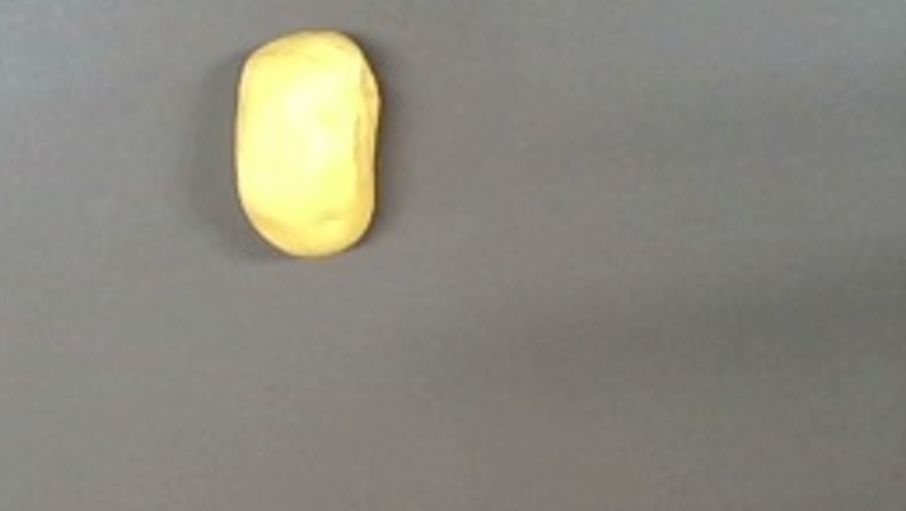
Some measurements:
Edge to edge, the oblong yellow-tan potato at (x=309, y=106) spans 57 millimeters.
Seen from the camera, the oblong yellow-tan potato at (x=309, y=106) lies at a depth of 547 millimeters.
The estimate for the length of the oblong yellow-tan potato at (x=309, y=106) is 93 millimeters.
